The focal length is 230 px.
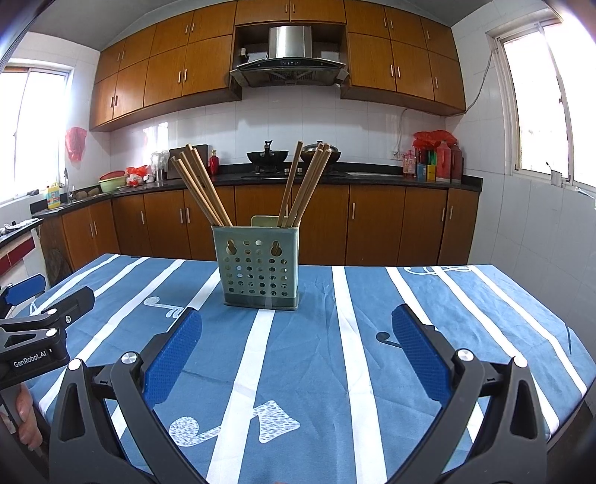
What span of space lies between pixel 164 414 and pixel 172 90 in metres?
2.045

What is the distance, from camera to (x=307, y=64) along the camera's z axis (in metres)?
1.279

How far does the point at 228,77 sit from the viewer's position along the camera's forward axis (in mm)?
1354

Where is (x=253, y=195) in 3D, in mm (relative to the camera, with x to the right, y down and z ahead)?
(-292, -304, 1469)

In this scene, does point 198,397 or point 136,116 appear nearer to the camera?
point 198,397

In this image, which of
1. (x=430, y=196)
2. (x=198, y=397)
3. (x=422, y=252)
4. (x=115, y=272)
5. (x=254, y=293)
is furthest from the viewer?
(x=422, y=252)

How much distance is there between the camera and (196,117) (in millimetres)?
1782

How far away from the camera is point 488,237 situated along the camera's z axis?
136.0 cm

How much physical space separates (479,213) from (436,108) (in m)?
1.015

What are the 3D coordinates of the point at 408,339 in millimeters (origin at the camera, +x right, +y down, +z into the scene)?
(51, 45, 90)

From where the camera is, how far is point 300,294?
41.9 cm

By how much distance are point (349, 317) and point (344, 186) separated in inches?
48.14

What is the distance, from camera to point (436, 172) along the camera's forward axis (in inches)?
65.53

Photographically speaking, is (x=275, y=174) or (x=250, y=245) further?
(x=275, y=174)

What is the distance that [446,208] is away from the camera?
1483 millimetres

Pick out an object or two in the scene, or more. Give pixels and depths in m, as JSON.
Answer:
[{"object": "blue striped tablecloth", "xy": [335, 354], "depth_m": 0.275}, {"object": "pale green perforated utensil holder", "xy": [257, 268], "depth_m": 0.353}]

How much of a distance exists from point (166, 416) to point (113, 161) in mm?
2823

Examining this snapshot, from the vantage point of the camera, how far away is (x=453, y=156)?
1.536 m
